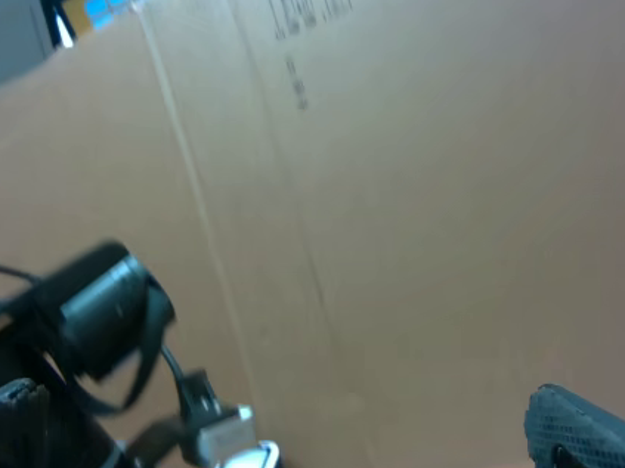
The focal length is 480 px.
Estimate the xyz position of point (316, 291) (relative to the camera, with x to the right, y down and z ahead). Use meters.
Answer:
(0.006, 0.079, 0.660)

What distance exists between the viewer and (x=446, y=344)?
61.8cm

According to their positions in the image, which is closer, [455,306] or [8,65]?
[455,306]

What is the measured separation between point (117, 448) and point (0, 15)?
2179 millimetres

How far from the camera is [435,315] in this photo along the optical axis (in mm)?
619

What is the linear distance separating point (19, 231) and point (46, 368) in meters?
0.637

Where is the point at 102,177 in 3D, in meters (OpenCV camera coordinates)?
(-0.324, -0.087, 0.730)

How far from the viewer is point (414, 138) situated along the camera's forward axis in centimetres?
60.3

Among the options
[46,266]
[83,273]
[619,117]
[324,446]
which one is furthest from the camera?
[46,266]

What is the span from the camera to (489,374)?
60.4 centimetres

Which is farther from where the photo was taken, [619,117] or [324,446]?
[324,446]

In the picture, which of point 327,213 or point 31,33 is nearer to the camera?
point 327,213

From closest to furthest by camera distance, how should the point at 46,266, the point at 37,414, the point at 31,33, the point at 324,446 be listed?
the point at 37,414 → the point at 324,446 → the point at 46,266 → the point at 31,33

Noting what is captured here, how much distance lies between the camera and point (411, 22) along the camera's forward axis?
1.923ft

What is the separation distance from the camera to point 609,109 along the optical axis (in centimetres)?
54.2

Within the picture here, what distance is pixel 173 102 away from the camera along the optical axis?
0.684 m

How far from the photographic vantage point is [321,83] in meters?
0.625

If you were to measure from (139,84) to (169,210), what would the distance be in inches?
7.44

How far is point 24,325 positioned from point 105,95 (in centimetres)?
54.9

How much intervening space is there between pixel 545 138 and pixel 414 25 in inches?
8.12

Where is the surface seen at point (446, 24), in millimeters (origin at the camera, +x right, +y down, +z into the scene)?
(161, -252, 576)

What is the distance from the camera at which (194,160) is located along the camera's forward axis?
68.6cm

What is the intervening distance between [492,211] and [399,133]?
5.87 inches
